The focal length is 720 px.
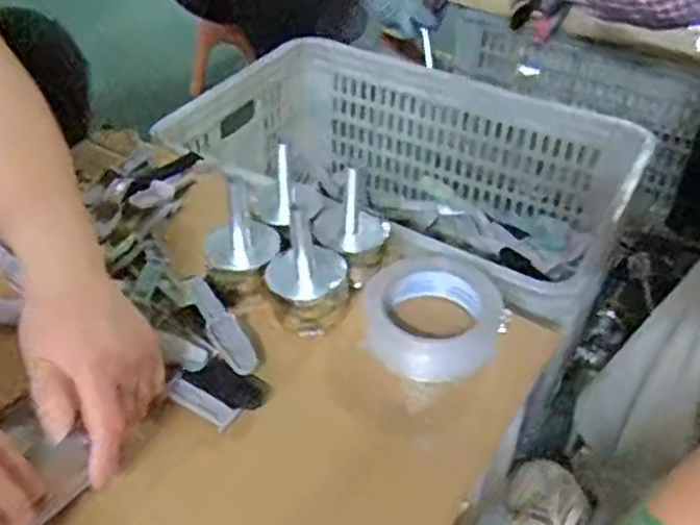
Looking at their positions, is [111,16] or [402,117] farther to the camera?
[111,16]

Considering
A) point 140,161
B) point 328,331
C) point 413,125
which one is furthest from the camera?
point 413,125

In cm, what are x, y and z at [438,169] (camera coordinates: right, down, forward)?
(12.9, -13.7, 105.8)

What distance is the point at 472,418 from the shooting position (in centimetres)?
56.3

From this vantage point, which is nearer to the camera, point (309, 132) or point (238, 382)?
point (238, 382)

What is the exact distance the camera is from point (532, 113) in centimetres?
93.9

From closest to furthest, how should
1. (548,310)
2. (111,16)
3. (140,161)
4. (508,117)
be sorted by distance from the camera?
(548,310)
(140,161)
(508,117)
(111,16)

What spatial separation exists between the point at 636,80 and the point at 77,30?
6.407 feet

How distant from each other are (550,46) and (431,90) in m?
0.26

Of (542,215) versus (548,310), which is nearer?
(548,310)

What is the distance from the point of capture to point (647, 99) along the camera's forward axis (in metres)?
1.11

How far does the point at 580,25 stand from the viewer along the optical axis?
106.8 cm

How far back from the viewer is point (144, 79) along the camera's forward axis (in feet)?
8.22

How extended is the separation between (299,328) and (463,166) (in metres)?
0.55

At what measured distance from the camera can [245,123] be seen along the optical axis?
3.382ft

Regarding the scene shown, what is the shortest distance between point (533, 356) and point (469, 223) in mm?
491

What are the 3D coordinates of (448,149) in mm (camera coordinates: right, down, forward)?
(142, -163, 1037)

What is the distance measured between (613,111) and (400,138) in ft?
1.18

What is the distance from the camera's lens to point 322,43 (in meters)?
1.05

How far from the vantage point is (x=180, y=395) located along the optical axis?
0.52 meters

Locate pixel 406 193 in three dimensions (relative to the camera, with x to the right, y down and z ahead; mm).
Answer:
(87, -106, 1099)

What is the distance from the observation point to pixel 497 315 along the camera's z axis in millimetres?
580

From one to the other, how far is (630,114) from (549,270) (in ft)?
1.19
